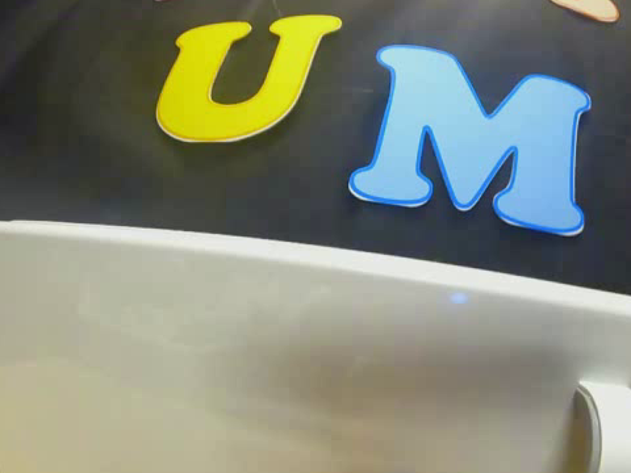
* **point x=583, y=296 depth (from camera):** 110 mm
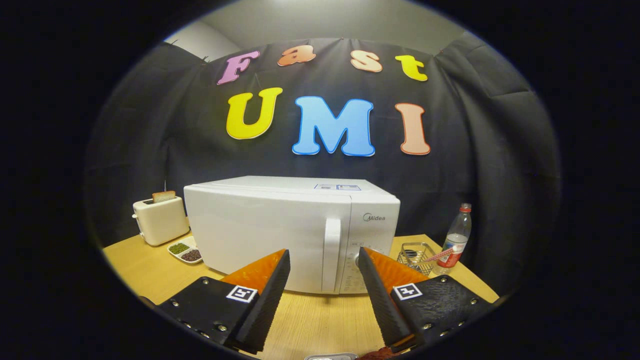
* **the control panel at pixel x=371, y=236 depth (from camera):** 216 mm
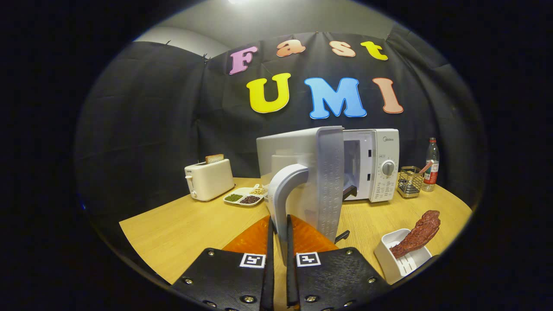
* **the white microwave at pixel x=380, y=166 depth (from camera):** 296 mm
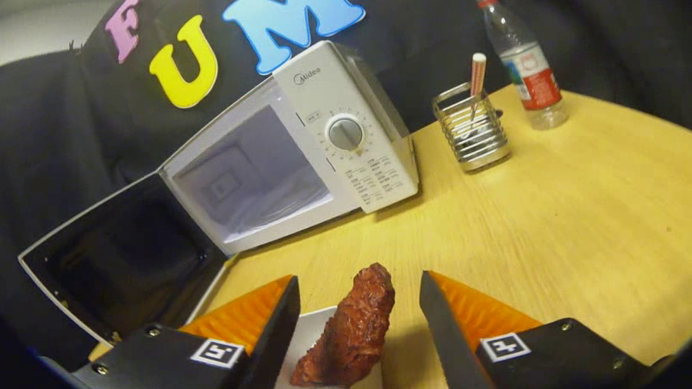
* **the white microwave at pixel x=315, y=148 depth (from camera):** 330 mm
